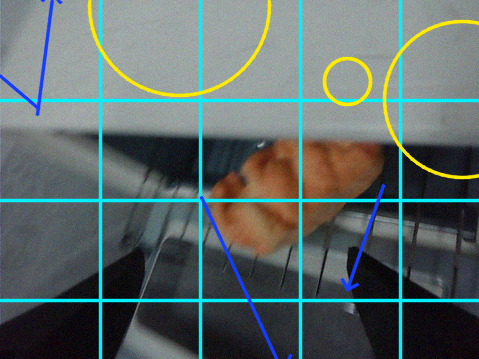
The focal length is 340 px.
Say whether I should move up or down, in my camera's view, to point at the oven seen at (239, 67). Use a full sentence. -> In the wrist camera image, pointing straight at the oven seen at (239, 67) requires the gripper to move up.
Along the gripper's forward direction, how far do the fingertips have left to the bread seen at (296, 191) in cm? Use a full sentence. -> Depth-wise, along the approach, the bread seen at (296, 191) lies in front of the fingers by 6.2 centimeters.
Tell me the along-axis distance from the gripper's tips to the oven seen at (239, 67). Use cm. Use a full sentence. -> Depth-wise, along the approach, the oven seen at (239, 67) lies in front of the fingers by 1.4 centimeters.
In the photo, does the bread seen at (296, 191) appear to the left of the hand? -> nope
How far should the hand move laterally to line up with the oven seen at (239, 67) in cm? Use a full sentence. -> Lining my fingers up with the oven seen at (239, 67) takes a sideways move of 0.3 centimeters left.
